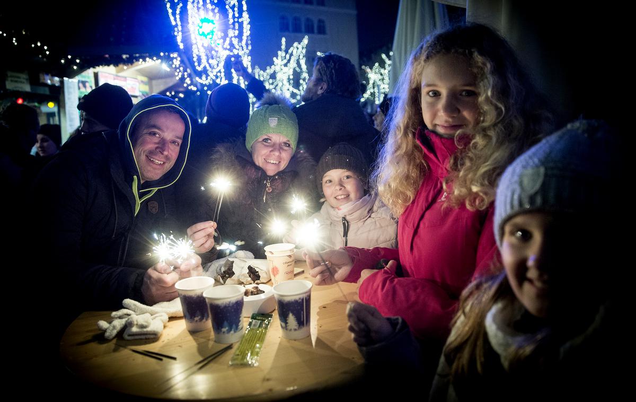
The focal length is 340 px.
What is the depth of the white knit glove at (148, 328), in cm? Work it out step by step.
Opposite edges: (127, 324), (167, 322)
Physical size ≈ 19.7 cm
Size in the image = √((167 − 127)² + (324 − 322)²) = 40 px
Depth = focal length × physical size / size in the image = 340 × 19.7 / 40 = 167.4 cm
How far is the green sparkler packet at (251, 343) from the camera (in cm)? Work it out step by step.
Opposite edges: (259, 313), (242, 366)
Physical size ≈ 25.4 cm
Size in the image = √((259 − 242)² + (366 − 313)²) = 56 px
Depth = focal length × physical size / size in the image = 340 × 25.4 / 56 = 154.2 cm
